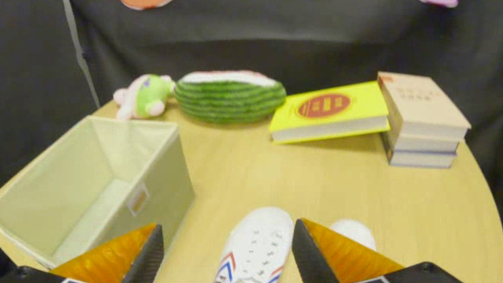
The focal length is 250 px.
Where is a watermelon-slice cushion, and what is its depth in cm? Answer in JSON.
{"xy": [230, 94], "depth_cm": 59.6}
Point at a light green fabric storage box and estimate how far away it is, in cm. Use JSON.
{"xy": [93, 189], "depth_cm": 44.3}
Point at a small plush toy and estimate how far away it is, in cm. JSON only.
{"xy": [144, 95], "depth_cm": 68.3}
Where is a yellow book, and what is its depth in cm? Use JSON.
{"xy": [328, 110], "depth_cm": 55.1}
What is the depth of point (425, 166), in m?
0.399
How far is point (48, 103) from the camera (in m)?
0.920
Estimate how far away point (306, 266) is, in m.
0.108
